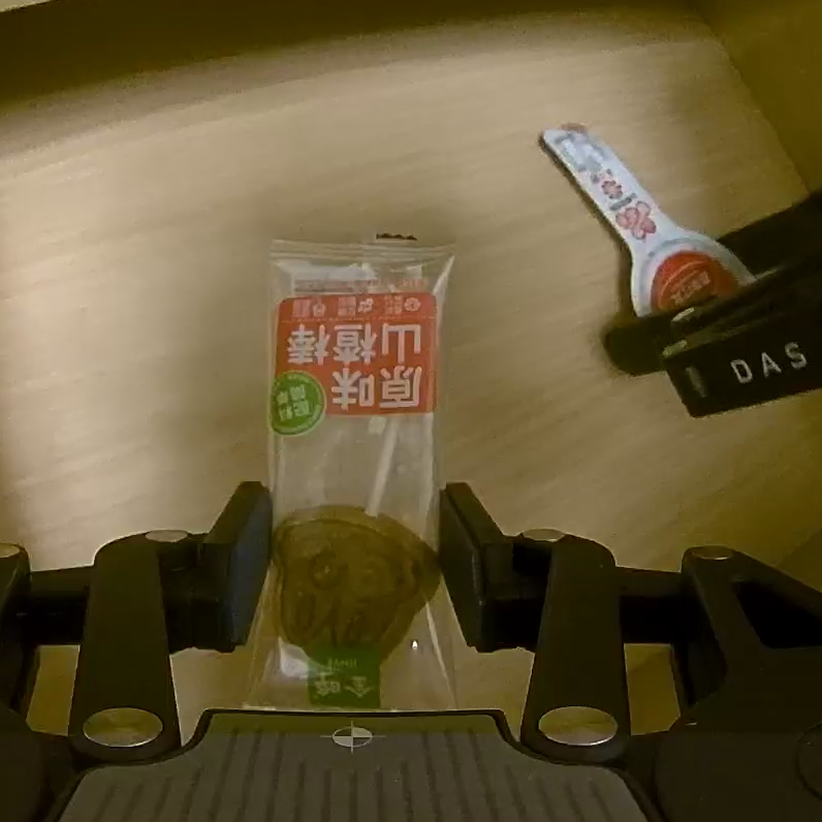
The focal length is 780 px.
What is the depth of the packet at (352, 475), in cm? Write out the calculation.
Real size ≈ 2.8 cm
Edge pixels: (269, 475), (436, 475)
Apparent size = 436 − 269 = 167 px
Distance = focal length × real size ÷ apparent size = 780 × 2.8 ÷ 167 = 13.1 cm
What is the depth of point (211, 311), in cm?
20.3
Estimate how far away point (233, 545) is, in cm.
10.3
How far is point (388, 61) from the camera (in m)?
0.244
